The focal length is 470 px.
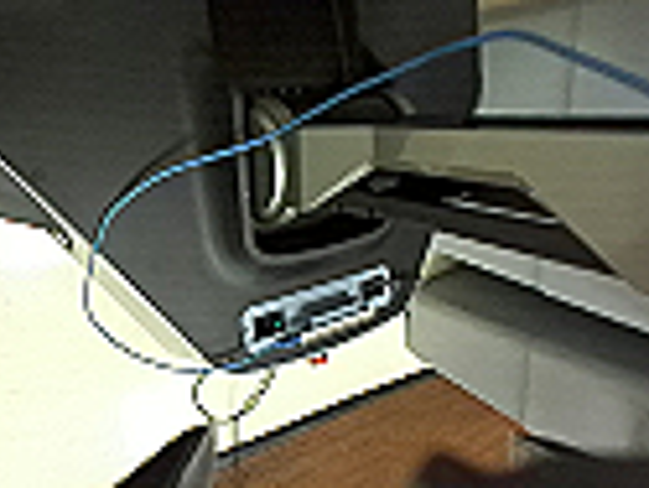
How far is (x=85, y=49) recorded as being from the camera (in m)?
0.404

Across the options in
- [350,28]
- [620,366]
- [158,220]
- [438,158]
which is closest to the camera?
[438,158]

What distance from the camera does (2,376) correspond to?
27.35 inches

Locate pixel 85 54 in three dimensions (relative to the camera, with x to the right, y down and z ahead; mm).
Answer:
(-213, -170, 404)

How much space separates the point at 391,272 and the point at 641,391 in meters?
0.515

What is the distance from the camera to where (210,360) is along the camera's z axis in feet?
1.641

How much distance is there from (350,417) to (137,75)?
98.9 centimetres

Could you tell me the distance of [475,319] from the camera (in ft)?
3.549

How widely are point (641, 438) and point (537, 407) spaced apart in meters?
0.184

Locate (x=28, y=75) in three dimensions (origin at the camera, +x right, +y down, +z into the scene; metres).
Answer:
(-0.254, -0.145, 0.385)

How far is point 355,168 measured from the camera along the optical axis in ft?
1.274

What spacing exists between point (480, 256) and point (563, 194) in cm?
79.7

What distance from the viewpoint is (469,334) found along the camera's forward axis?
109.1cm

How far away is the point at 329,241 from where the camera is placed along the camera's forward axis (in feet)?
1.840

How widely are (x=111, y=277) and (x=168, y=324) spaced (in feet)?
0.292

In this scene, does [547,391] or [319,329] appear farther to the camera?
[547,391]

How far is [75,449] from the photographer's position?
0.784 metres

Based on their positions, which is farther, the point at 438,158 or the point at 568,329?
the point at 568,329

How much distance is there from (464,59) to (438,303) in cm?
63.7

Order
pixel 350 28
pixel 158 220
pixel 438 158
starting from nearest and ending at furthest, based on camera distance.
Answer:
pixel 438 158 < pixel 158 220 < pixel 350 28

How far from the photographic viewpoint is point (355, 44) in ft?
1.900

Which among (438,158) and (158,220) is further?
(158,220)

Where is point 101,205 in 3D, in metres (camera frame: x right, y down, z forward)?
(-0.206, -0.036, 0.419)
